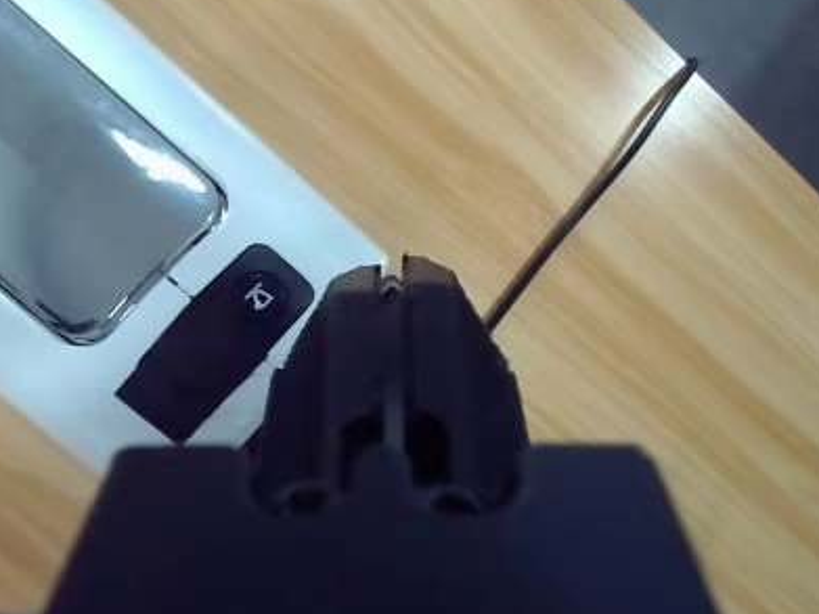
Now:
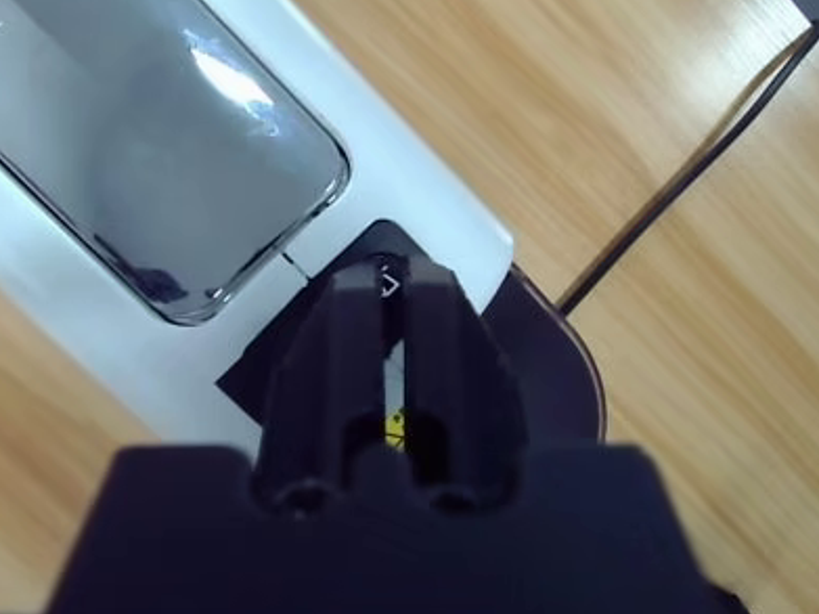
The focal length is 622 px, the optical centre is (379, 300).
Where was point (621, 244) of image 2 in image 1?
[532, 267]
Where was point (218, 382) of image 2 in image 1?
[118, 394]
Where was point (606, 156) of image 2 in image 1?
[512, 189]
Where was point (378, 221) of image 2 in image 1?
[252, 245]
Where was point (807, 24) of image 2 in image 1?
[682, 62]
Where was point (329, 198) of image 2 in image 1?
[209, 227]
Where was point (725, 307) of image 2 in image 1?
[633, 319]
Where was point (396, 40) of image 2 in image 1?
[312, 96]
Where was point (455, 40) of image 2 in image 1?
[366, 94]
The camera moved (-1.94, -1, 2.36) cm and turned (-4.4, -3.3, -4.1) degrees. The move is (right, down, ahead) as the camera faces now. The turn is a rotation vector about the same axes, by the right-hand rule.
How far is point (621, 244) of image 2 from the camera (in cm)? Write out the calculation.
Match in image 1: (532, 267)
Lens distortion: small
Without the rotation = (532, 267) rotated by (4.4, 3.3, 4.1) degrees = (575, 231)
Shift in x = 575 - 621 = -46 px
Pixels from centre = 575 - 379 = 196 px
Depth = (focal length * move right - pixels from centre * move ahead) / shift = (622 * (-1.94) - 196 * 2.36) / (-46) = (-1206.68 - 462.56) / (-46) = -1669.24 / (-46) = 36.3 cm
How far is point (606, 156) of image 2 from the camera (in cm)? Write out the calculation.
Match in image 1: (512, 189)
Lens distortion: small
Without the rotation = (512, 189) rotated by (4.4, 3.3, 4.1) degrees = (562, 148)
Shift in x = 562 - 606 = -44 px
Pixels from centre = 562 - 379 = 183 px
Depth = (focal length * move right - pixels from centre * move ahead) / shift = (622 * (-1.94) - 183 * 2.36) / (-44) = (-1206.68 - 431.88) / (-44) = -1638.56 / (-44) = 37.2 cm
